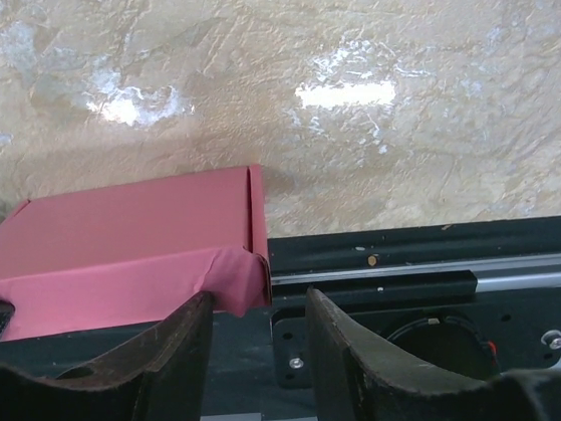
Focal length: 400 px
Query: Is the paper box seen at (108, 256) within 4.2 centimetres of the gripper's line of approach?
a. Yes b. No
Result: b. No
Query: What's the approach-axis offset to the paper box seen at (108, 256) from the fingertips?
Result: 7 millimetres
